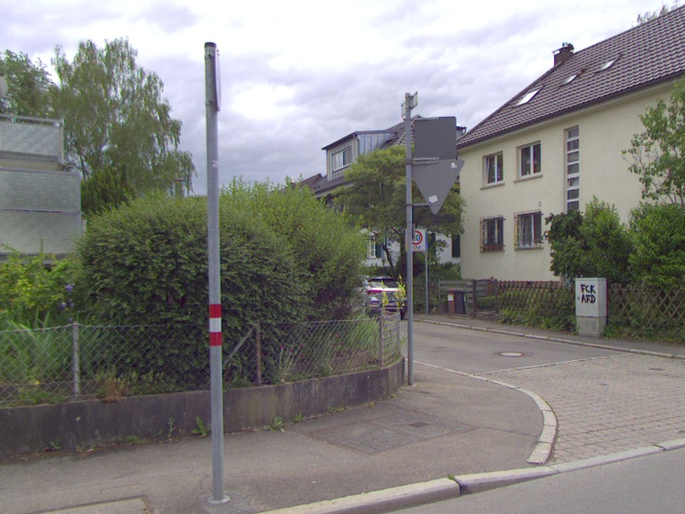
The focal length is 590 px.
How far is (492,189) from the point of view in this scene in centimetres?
2572

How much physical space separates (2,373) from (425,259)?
80.5 ft

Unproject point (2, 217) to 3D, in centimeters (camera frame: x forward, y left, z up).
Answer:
(1284, 732, 81)

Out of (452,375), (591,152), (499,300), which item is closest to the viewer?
(452,375)

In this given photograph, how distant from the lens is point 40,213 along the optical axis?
1319cm

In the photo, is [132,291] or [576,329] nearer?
[132,291]

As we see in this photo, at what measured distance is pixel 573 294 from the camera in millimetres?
15964

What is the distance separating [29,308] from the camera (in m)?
5.58

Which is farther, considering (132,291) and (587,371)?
(587,371)

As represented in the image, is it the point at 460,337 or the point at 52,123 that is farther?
the point at 52,123

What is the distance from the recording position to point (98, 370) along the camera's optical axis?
17.6 feet

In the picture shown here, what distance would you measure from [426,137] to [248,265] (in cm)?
383

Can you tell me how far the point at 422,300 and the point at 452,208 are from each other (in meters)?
4.08

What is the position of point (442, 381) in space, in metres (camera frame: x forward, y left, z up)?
(8.43, -1.44, -1.72)

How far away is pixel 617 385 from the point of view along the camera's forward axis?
8820 mm

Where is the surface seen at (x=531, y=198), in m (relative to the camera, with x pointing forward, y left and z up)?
(23.61, -7.51, 2.20)

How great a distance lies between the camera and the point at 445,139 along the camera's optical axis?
855cm

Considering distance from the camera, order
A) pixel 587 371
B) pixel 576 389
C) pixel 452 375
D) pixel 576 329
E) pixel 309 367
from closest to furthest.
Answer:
1. pixel 309 367
2. pixel 576 389
3. pixel 452 375
4. pixel 587 371
5. pixel 576 329

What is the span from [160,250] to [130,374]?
1.13m

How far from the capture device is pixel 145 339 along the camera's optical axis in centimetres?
555

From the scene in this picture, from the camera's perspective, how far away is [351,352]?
764cm

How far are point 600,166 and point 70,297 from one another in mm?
19018

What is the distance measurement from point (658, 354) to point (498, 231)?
17195 mm
